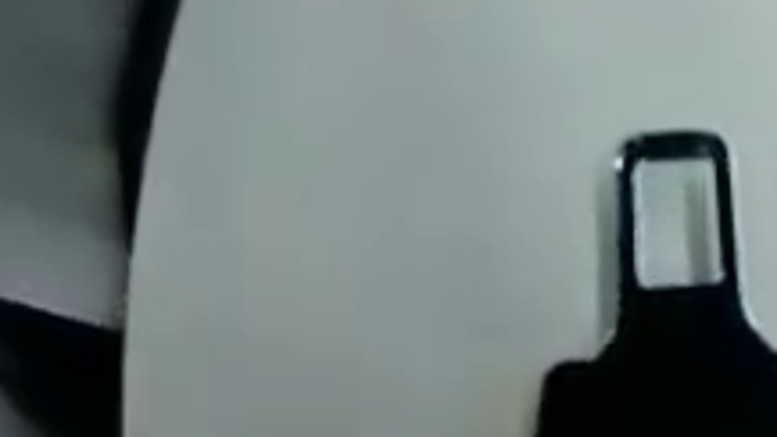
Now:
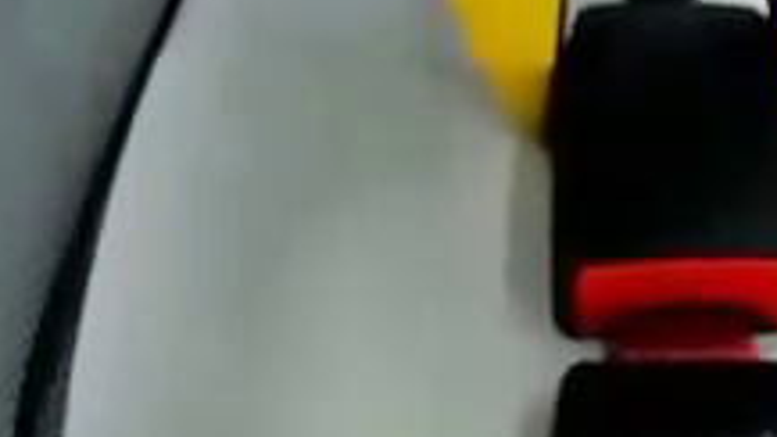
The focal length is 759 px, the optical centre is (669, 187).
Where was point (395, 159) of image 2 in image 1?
out of view
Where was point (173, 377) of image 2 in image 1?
out of view
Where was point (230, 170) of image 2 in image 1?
out of view
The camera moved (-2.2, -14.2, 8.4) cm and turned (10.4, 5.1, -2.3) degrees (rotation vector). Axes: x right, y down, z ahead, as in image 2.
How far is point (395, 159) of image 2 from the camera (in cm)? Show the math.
Match in image 1: out of view, so can't triangulate
Estimated depth ≈ 16.6 cm
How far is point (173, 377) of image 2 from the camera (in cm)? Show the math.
Match in image 1: out of view, so can't triangulate
Estimated depth ≈ 13.3 cm
